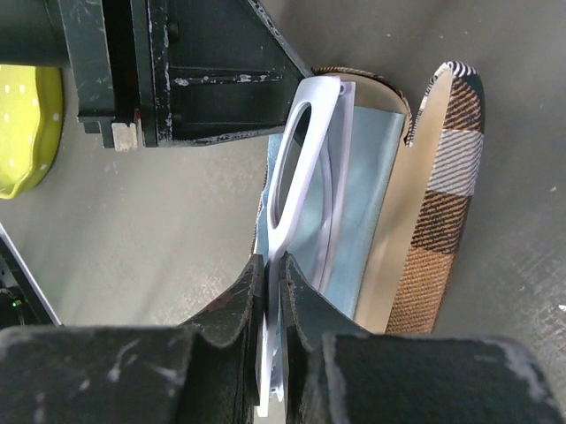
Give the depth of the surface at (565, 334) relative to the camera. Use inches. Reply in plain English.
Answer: The estimated depth of the surface at (565, 334) from the camera is 5.4 in.
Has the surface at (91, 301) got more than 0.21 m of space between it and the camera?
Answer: yes
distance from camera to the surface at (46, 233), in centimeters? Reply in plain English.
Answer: In camera coordinates, the surface at (46, 233) has a depth of 34.2 cm.
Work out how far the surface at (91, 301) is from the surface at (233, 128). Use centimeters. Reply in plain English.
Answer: A straight line from the surface at (91, 301) to the surface at (233, 128) would be 25.7 cm long.
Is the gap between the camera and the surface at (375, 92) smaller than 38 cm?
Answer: yes
